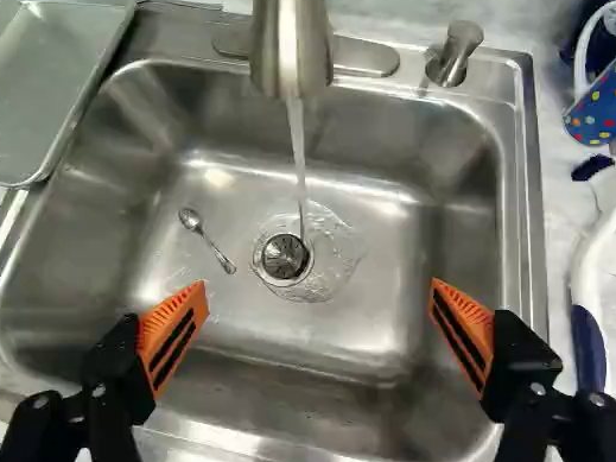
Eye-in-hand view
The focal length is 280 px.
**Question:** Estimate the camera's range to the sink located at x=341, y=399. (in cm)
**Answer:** approx. 40.3cm

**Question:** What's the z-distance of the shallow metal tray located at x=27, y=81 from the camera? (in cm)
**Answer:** approx. 39.0cm

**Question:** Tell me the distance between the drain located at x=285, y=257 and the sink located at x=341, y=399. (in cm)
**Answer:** approx. 24.7cm

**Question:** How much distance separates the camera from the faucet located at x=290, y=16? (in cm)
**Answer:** approx. 15.2cm

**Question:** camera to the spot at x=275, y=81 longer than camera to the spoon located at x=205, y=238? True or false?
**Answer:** false

